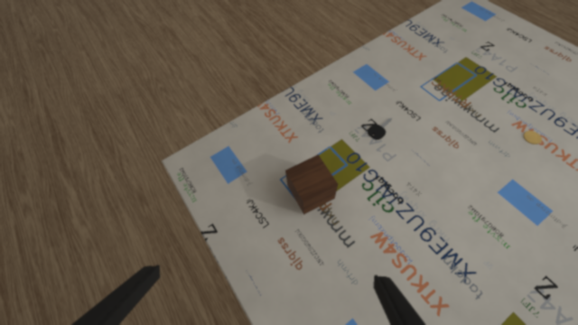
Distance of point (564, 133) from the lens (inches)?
16.4 in.
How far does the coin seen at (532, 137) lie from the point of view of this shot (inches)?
16.2 in.
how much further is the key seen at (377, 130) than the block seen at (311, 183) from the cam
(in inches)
3.4 in.
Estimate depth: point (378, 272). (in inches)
13.3 in.
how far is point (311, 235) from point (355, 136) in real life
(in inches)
6.7 in.
